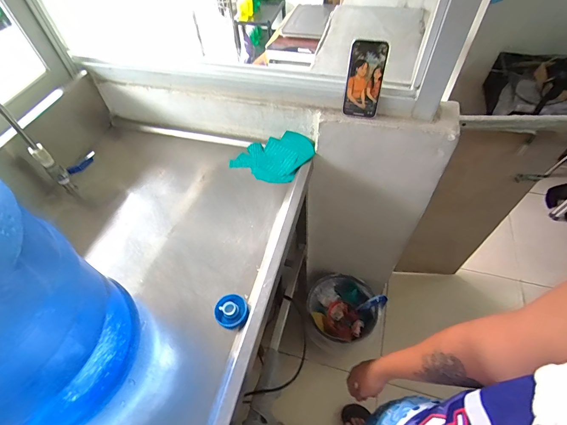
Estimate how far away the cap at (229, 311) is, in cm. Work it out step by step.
Opposite edges: (231, 293), (231, 329)
True size across the line of sight ≈ 6.5 cm
Size in pixels = 329 − 293 = 36 px
Focal length ≈ 310 px
Distance from the camera = focal length × true size / size in pixels = 310 × 6.5 / 36 = 56.0 cm
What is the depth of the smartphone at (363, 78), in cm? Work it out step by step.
Opposite edges: (371, 40), (356, 116)
True size across the line of sight ≈ 16.0 cm
Size in pixels = √((371 − 356)² + (116 − 40)²) = 77 px
Distance from the camera = focal length × true size / size in pixels = 310 × 16.0 / 77 = 64.4 cm
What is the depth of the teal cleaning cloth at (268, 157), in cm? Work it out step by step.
Opposite edges: (229, 167), (310, 139)
True size across the line of sight ≈ 21.7 cm
Size in pixels = √((310 − 229)² + (167 − 139)²) = 86 px
Distance from the camera = focal length × true size / size in pixels = 310 × 21.7 / 86 = 78.2 cm
